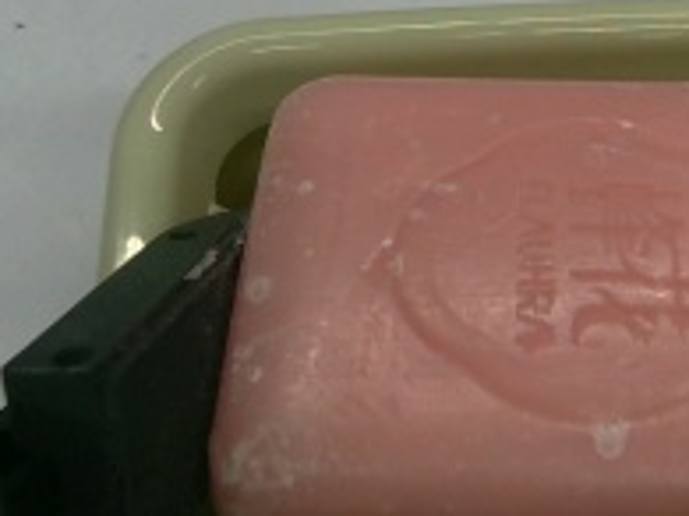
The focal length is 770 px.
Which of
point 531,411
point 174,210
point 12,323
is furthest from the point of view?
point 12,323

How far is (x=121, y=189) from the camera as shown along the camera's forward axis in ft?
0.340

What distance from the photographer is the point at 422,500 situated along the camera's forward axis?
0.069 m

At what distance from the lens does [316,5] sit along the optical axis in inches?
5.89

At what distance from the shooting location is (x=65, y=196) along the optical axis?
141 millimetres

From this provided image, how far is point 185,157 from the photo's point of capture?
108 millimetres

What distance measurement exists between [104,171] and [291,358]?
8.1 cm

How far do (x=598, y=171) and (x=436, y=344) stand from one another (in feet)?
0.080

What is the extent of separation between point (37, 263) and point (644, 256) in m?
0.103

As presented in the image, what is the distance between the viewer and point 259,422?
73 mm

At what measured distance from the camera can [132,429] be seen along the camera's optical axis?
0.228 ft

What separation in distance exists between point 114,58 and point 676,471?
124 mm

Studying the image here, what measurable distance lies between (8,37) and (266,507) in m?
0.117

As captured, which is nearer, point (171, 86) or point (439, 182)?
point (439, 182)

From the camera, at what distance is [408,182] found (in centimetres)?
7.8

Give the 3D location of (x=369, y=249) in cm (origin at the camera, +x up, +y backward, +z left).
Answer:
(0.1, -7.6, -0.3)

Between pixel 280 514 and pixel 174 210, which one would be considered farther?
pixel 174 210

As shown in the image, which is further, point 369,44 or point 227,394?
point 369,44

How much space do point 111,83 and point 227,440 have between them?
0.093 meters

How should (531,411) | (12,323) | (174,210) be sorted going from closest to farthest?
(531,411) → (174,210) → (12,323)

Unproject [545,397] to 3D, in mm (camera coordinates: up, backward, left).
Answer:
(-13, -67, -18)

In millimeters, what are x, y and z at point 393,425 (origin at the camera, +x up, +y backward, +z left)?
(-15, -70, -5)

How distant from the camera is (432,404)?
7.0cm
